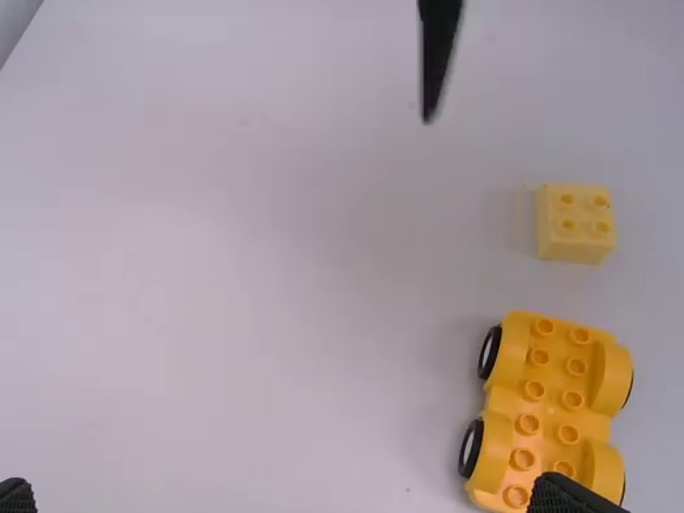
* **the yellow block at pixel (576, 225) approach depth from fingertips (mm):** 190
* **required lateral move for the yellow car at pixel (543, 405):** right
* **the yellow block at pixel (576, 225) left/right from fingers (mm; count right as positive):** 154
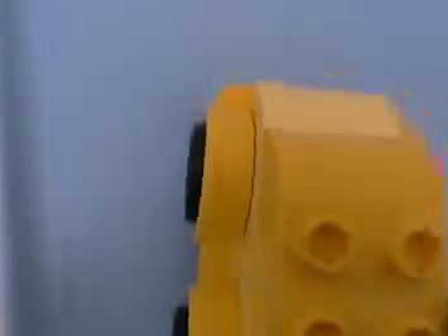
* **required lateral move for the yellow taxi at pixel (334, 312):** right
